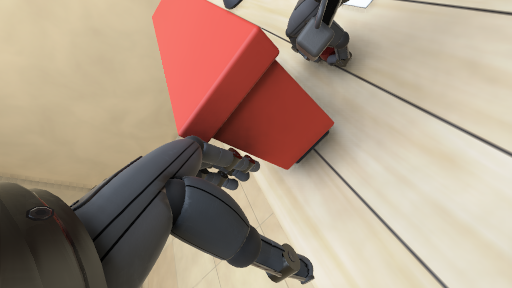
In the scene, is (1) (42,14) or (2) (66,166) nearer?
(1) (42,14)

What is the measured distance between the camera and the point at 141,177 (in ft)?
0.23

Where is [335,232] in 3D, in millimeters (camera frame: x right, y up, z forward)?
(82, -92, 201)

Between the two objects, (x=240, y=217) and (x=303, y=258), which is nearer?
(x=240, y=217)

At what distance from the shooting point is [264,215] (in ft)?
3.83

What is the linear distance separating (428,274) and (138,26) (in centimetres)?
191.9

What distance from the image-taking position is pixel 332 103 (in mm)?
253

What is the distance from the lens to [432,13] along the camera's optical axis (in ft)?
0.68

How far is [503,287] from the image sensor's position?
0.13 meters

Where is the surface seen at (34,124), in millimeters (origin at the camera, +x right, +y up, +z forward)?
(-1790, 158, 1570)

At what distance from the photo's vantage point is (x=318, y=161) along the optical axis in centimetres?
23.9

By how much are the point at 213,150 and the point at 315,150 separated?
15.7cm

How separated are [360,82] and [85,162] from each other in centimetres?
250.8

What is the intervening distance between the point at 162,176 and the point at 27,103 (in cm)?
221.7

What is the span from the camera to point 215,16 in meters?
0.17

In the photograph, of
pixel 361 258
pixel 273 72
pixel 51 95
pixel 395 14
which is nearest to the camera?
pixel 273 72

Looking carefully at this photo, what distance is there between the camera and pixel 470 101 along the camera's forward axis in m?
0.17

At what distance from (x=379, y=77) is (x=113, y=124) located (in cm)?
217.5

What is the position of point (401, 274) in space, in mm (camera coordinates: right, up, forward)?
(119, -107, 159)

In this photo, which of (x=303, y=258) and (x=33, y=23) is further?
(x=33, y=23)

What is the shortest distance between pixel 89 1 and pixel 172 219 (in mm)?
1871

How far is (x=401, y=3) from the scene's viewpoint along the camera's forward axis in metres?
0.23

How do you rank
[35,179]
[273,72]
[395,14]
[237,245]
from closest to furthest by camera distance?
[237,245]
[273,72]
[395,14]
[35,179]
